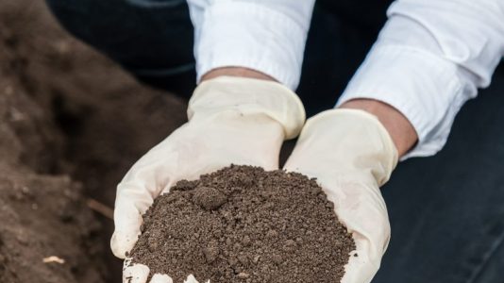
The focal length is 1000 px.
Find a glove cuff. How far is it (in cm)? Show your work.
Position in the image: (250, 101)
Edges: (194, 91), (304, 110)
Apparent size = sqrt((304 - 194)^2 + (110 - 91)^2) = 112 px
True size ≈ 8.9 cm
Distance = focal length * true size / apparent size = 1000 * 8.9 / 112 = 79.5 cm
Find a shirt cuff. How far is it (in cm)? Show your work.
Position in the image: (412, 91)
Edges: (365, 58), (453, 119)
Apparent size = sqrt((453 - 365)^2 + (119 - 58)^2) = 107 px
True size ≈ 8.3 cm
Distance = focal length * true size / apparent size = 1000 * 8.3 / 107 = 77.6 cm
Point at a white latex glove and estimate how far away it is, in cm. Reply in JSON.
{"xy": [197, 154], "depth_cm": 75.9}
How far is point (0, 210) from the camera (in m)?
0.830
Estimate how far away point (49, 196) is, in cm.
90.3
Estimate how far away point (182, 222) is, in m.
0.709
